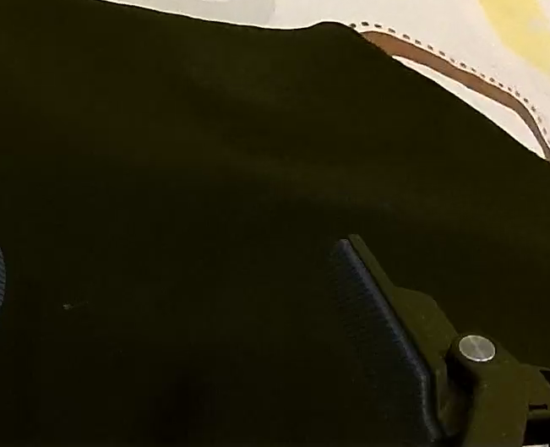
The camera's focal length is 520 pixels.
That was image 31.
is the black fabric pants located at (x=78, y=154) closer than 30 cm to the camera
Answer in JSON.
{"value": true}
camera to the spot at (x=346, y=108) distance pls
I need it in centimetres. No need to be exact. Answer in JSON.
{"value_cm": 25}
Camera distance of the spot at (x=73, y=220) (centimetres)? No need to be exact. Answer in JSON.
{"value_cm": 15}
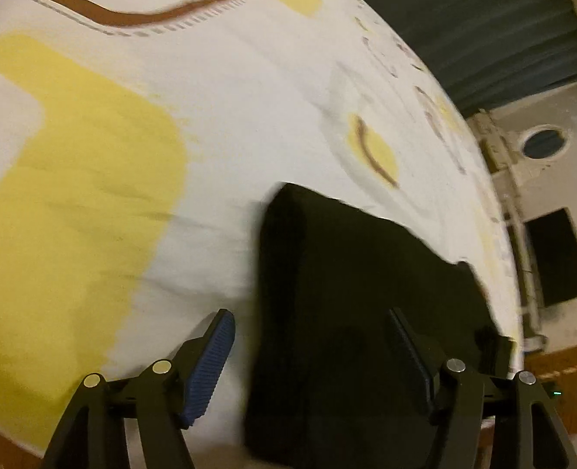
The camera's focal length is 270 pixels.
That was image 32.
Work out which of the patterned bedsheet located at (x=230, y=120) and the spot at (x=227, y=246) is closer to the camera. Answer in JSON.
{"value": "spot at (x=227, y=246)"}
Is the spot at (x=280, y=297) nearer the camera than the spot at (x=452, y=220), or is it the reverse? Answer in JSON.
{"value": "spot at (x=280, y=297)"}
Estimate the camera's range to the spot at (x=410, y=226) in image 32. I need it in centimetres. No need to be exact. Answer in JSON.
{"value_cm": 25}
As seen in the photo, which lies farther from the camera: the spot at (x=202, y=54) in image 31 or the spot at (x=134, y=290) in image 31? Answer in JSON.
{"value": "spot at (x=202, y=54) in image 31"}
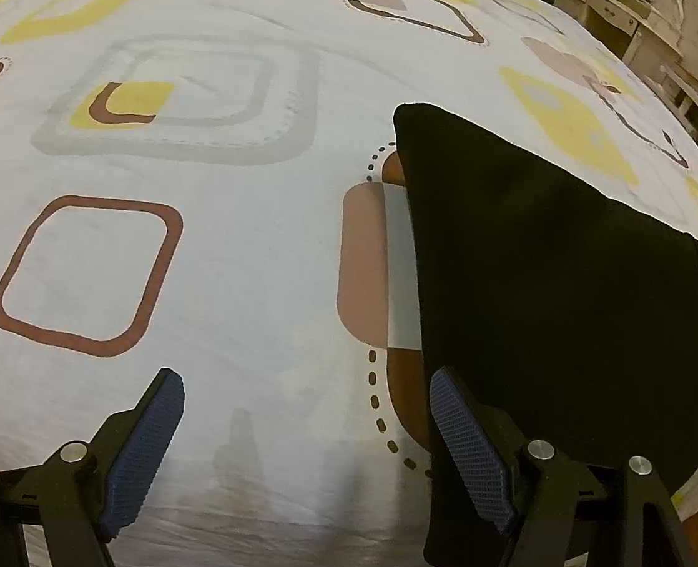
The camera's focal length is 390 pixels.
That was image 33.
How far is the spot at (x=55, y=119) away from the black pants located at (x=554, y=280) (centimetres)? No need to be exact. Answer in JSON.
{"value_cm": 37}
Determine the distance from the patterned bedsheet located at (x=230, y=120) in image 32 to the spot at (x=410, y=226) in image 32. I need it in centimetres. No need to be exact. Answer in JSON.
{"value_cm": 20}
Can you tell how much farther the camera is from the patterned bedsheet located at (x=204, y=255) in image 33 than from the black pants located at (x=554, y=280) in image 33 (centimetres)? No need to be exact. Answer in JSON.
{"value_cm": 4}
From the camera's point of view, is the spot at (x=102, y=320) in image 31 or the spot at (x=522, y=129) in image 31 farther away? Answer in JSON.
{"value": "spot at (x=522, y=129) in image 31"}
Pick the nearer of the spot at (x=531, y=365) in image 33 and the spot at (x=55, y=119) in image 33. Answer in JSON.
{"value": "spot at (x=531, y=365) in image 33"}
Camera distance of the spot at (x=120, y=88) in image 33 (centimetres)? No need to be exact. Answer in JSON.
{"value_cm": 26}
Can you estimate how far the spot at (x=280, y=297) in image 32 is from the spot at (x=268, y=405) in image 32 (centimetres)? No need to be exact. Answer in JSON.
{"value_cm": 5}
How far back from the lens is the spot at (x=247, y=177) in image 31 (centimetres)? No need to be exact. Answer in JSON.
{"value_cm": 19}
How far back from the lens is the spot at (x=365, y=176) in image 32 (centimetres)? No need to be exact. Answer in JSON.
{"value_cm": 23}
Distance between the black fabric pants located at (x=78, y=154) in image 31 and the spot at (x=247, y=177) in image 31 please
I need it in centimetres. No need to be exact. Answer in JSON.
{"value_cm": 6}
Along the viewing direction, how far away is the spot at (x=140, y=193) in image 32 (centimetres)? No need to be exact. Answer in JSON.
{"value_cm": 10}
